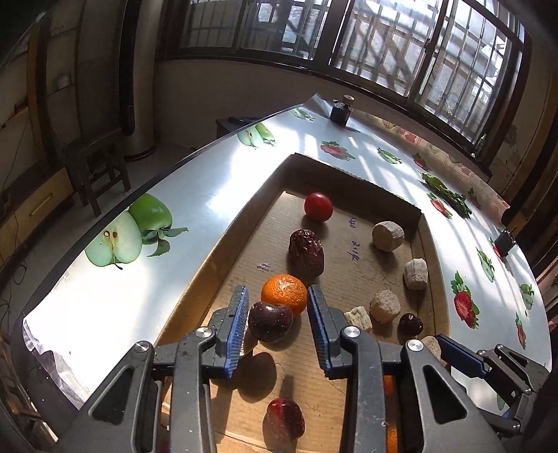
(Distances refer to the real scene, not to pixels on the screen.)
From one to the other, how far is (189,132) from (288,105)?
0.876 m

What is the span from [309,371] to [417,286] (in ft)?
0.476

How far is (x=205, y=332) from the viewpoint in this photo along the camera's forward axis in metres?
0.078

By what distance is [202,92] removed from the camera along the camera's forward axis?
4.131 feet

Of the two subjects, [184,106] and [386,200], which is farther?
[184,106]

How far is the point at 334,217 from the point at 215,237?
0.139m

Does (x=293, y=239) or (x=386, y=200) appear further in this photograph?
(x=386, y=200)

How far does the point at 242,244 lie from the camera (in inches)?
7.50

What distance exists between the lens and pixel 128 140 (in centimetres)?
130.4

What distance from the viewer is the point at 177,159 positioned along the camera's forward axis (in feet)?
5.107

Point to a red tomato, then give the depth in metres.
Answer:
(318, 206), 0.220 metres

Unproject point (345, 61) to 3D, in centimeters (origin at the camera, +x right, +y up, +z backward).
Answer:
(43.3, 112.8, -100.3)

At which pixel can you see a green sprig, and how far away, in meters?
(445,192), 0.418 meters

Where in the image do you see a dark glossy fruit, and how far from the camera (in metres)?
(269, 320), 0.105 metres

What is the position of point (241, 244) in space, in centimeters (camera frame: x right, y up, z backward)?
(-3.3, -0.8, -18.7)

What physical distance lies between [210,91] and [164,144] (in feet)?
2.437

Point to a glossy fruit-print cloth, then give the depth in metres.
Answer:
[105, 306], 0.118 metres

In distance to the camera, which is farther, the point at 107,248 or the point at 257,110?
the point at 257,110

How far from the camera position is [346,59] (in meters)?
0.988

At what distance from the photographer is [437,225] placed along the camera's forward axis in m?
0.316

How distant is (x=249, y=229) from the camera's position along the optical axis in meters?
0.197

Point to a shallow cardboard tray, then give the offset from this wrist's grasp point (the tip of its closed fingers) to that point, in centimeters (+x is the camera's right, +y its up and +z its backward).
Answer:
(223, 251), offset (-4.1, 2.2, -2.4)
